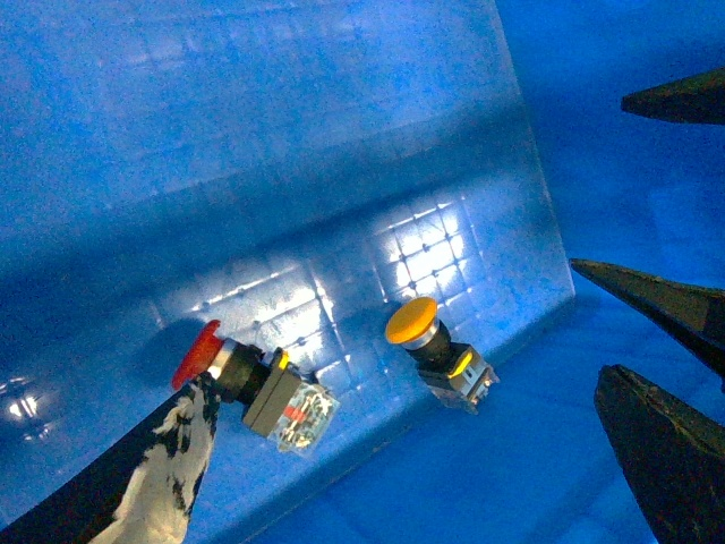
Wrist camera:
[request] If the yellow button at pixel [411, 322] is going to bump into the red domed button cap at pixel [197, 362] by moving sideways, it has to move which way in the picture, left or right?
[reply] Left.
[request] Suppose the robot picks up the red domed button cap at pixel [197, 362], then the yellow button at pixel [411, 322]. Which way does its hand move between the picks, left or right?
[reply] Right.
